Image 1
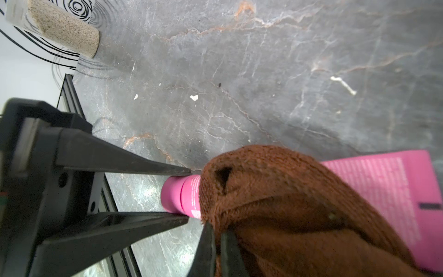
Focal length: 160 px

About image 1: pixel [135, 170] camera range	100 millimetres
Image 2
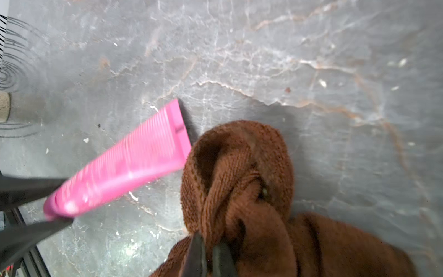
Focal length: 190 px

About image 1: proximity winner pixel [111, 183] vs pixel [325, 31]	Pixel [325, 31]
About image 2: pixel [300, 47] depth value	98 millimetres
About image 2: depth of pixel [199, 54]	129 millimetres
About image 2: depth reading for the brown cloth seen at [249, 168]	87 millimetres
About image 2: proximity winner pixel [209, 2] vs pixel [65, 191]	Pixel [209, 2]
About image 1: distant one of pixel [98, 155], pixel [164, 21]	Pixel [164, 21]
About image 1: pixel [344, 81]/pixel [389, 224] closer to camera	Pixel [389, 224]
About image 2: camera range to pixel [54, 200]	149 millimetres
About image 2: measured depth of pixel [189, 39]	133 millimetres
